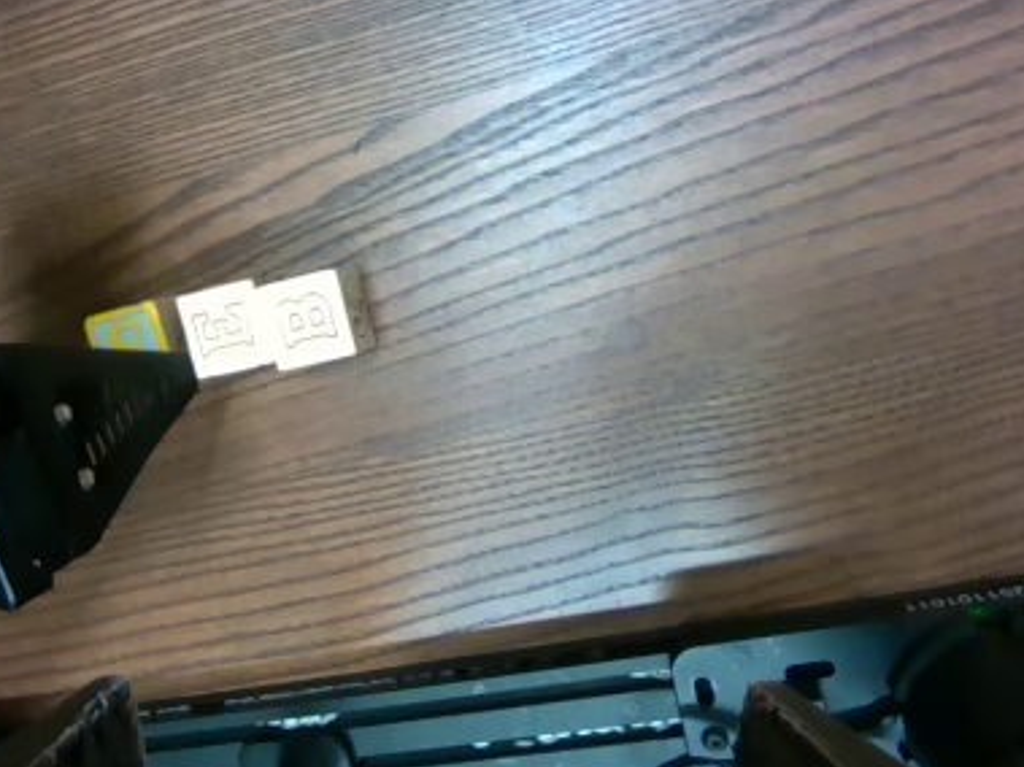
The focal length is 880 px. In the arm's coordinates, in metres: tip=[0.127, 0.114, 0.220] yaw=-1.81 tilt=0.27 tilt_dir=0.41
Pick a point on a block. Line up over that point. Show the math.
Block: pixel (317, 330)
Spot straight below the gripper: (540, 368)
Gap right in the image ≈ -0.076 m
Gap up in the image ≈ 0.015 m
Image right, in the arm's axes = (cos(yaw), sin(yaw)) = (cos(-1.81), sin(-1.81)) = (-0.237, -0.972)
Image up, in the arm's axes = (-sin(yaw), cos(yaw)) = (0.972, -0.237)
Move = gap right × image right + gap up × image up = -0.076 × (-0.237, -0.972) + 0.015 × (0.972, -0.237) = (0.033, 0.070) m
Target = tip + move = (0.127, 0.114) + (0.033, 0.070) = (0.160, 0.184) m
Length of the move = √(0.033² + 0.070²) = 0.077 m
Lined up before moving (within 0.02 m)? 0.077 ≥ 0.02, so no
